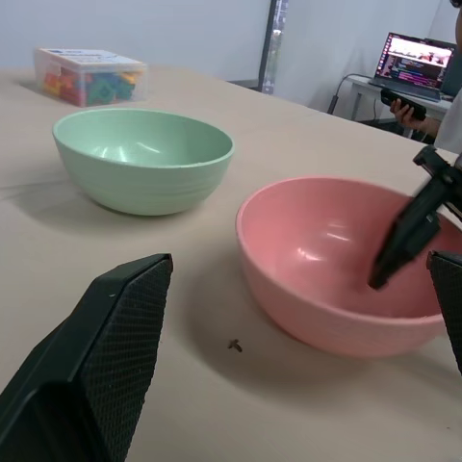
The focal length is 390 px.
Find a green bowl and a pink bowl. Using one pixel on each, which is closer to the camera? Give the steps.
Green bowl: pixel (132, 144), depth ~ 36.7 cm
Pink bowl: pixel (311, 233), depth ~ 28.5 cm
Depths: 28.5 < 36.7
Closer: pink bowl
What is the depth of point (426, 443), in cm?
17.5
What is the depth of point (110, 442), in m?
0.06
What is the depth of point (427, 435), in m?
0.18
